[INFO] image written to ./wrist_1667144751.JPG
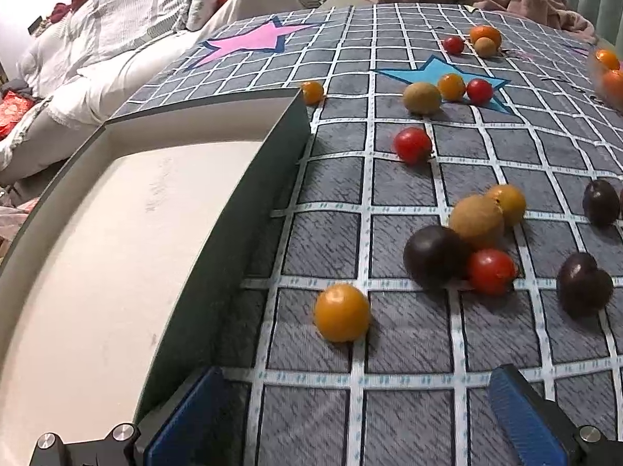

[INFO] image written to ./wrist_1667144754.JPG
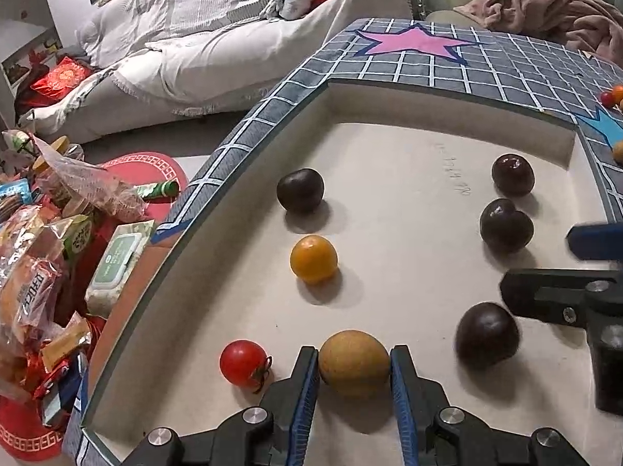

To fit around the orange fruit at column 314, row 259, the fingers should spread 2.2 cm.
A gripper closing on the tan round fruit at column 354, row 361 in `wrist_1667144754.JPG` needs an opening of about 2.6 cm.
